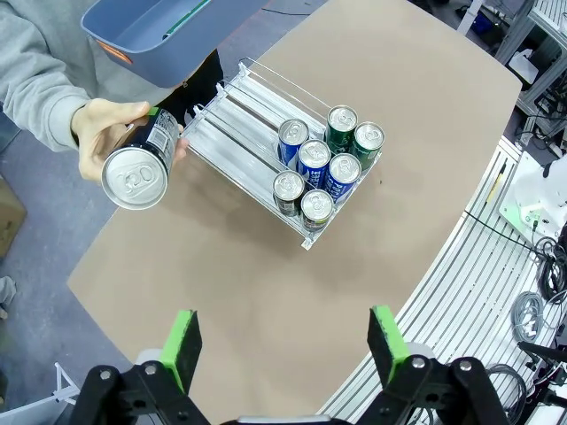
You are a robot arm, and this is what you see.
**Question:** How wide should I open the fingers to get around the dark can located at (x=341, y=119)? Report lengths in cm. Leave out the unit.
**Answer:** 4.5

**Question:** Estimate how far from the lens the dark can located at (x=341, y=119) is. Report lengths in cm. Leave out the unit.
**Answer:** 51.7

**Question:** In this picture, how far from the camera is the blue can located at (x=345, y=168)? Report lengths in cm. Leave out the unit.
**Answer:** 49.7

